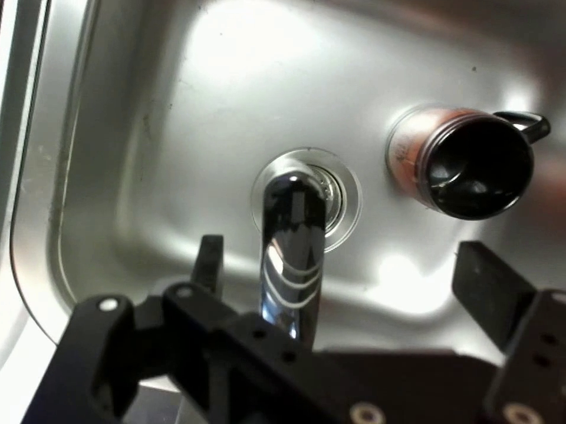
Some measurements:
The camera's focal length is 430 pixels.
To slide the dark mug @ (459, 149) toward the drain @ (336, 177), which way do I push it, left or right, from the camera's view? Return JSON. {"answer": "left"}
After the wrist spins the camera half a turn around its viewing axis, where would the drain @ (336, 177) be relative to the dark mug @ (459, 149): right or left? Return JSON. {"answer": "right"}
